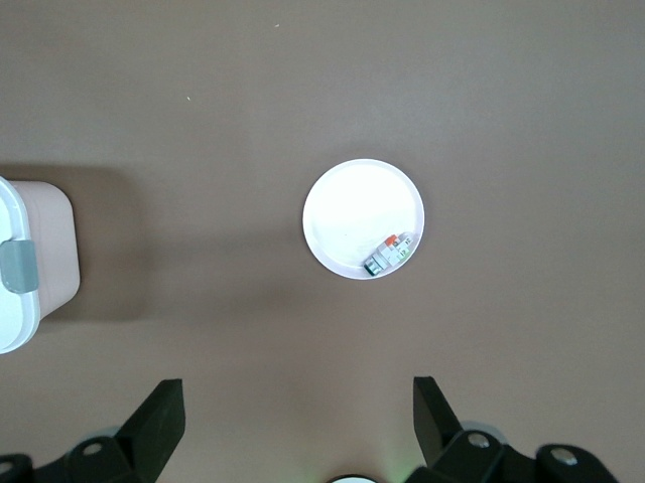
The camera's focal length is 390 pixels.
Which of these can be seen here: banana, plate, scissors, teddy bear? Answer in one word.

Plate

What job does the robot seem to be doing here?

Perhaps picking up or placing a small item

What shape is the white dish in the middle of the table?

The white dish is round.

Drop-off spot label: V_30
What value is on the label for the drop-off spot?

The drop-off spot is labelled V_30.

Report the depth value at the spot located at [354, 206]. I need it in cm. No need to be exact. Say it as you would aloud.

Sixty centimetres

